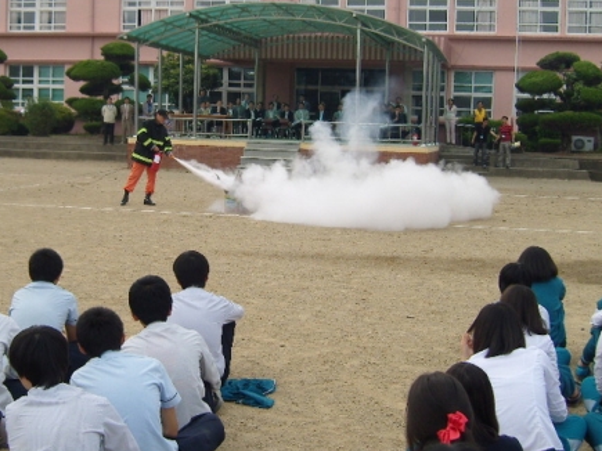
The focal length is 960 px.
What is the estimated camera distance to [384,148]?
2725 cm

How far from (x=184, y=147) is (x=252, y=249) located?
15.4 m

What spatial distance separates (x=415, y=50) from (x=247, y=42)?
217 inches

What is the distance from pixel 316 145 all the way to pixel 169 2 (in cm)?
1739

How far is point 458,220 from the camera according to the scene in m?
16.7

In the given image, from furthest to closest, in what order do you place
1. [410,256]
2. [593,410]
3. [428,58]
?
[428,58] > [410,256] > [593,410]

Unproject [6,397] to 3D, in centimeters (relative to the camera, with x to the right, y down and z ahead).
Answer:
(-171, 100, 551)

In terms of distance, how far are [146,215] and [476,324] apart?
37.7 ft

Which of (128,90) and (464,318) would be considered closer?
(464,318)

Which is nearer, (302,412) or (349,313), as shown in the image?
(302,412)

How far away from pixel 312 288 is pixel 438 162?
20142mm

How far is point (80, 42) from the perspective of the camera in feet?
126

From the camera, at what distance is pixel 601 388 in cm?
599

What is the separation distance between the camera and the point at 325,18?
2673 cm

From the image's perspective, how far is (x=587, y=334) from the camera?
8.81 m

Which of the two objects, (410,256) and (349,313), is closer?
(349,313)

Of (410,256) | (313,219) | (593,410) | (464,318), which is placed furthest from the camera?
(313,219)

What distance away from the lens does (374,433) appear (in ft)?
19.8

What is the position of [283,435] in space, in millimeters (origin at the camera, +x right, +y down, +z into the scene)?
(-113, 1287, 5956)

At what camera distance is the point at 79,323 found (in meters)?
4.73

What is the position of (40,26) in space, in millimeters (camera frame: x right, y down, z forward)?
(-10738, -8211, 38980)

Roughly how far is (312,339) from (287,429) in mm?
2162

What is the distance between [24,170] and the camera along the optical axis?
81.9 ft
